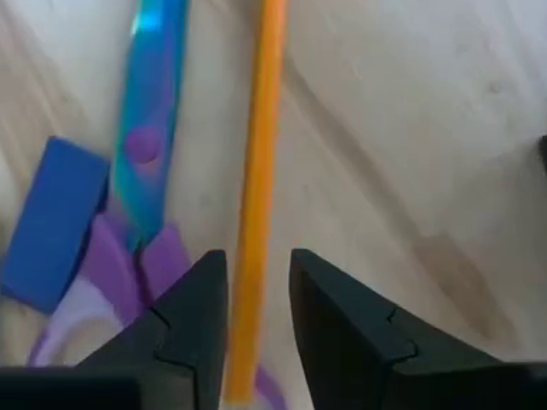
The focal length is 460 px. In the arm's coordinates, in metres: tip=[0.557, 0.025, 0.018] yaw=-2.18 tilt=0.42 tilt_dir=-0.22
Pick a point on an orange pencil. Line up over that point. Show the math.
Orange pencil: pixel (257, 171)
Spot straight below the gripper: (270, 270)
Gap right in the picture: about -0.004 m
Gap up in the picture: about 0.025 m
Picture right, in the arm's axes = (cos(yaw), sin(yaw)) = (cos(-2.18), sin(-2.18)) = (-0.572, -0.820)
Picture up, in the arm's axes = (-sin(yaw), cos(yaw)) = (0.820, -0.572)
Move = gap right * picture right + gap up * picture up = -0.004 * (-0.572, -0.820) + 0.025 * (0.820, -0.572) = (0.023, -0.011) m
Goal = tip + move = (0.557, 0.025) + (0.023, -0.011) = (0.580, 0.014) m
Distance to move = sqrt(0.023^2 + (-0.011)^2) = 0.025 m
Lined up before moving (within 0.02 m)? 0.025 >= 0.02, so no
